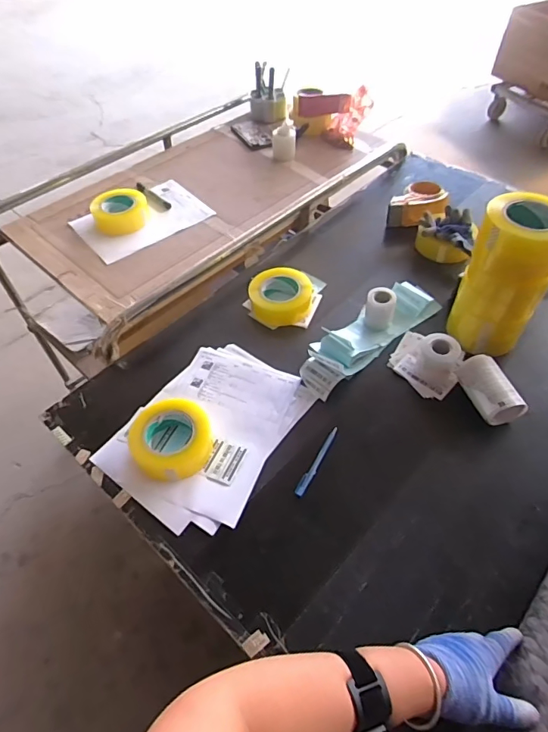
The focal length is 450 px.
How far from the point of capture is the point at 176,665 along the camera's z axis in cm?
131.7

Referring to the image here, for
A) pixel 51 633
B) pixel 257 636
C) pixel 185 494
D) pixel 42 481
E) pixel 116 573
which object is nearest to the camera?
pixel 257 636

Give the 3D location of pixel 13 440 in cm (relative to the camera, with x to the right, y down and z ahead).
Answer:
(-110.8, 31.7, 193.1)

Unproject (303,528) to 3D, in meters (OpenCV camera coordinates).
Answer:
(0.043, 0.239, 0.670)

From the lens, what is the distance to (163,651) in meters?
1.334

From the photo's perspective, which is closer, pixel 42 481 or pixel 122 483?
pixel 122 483

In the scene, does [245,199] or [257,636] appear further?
[245,199]

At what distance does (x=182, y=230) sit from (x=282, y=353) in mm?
451

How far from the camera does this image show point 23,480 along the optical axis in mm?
1809

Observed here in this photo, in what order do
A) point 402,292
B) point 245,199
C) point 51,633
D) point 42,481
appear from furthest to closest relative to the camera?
point 42,481, point 51,633, point 245,199, point 402,292

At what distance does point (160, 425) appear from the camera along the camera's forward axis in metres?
0.786

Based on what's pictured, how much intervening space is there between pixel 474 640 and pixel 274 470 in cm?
35.3

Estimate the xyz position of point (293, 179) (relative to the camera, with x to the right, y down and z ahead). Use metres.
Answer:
(0.055, -0.534, 1.300)

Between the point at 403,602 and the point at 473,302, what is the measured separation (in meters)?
0.525

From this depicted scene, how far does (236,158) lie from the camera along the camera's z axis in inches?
54.78

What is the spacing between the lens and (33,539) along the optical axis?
159.6cm

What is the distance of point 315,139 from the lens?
1531 mm

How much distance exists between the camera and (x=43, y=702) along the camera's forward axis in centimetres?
127.7

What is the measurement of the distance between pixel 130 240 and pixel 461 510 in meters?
0.930

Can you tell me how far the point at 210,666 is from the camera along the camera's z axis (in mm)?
1307

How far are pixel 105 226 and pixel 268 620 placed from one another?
95.4cm

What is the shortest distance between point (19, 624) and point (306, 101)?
190.2 cm

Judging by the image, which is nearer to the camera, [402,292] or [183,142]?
[402,292]
